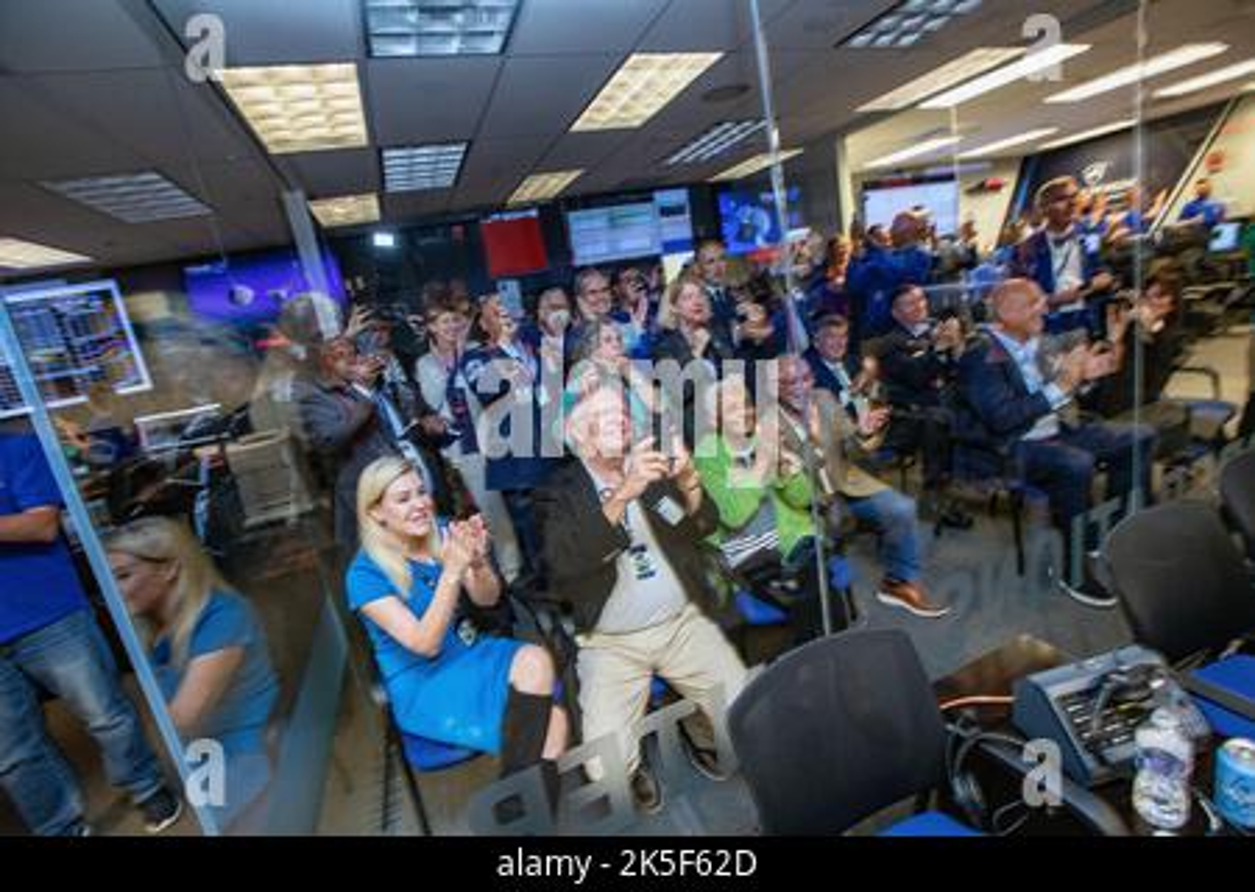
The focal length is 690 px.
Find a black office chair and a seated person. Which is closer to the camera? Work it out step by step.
Black office chair: pixel (860, 742), depth ≈ 124.3 cm
Seated person: pixel (637, 581), depth ≈ 178.9 cm
Depths: 124.3 < 178.9
Closer: black office chair
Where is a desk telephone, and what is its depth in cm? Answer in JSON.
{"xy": [1100, 709], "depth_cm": 120.6}
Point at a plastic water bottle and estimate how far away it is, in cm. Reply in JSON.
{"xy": [1164, 770], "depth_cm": 108.5}
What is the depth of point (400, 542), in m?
1.579
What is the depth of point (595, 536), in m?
1.753
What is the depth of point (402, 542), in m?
1.582
